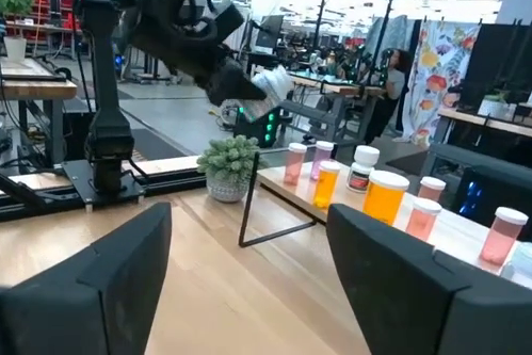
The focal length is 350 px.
What is the length of the pink bottle at (510, 222) at its widest or tallest, whichever is longer, in centimetres? 6.5 cm
Tell me the distance from the viewpoint to the pink bottle at (510, 222). Report lengths in centimetres. 37.6 cm
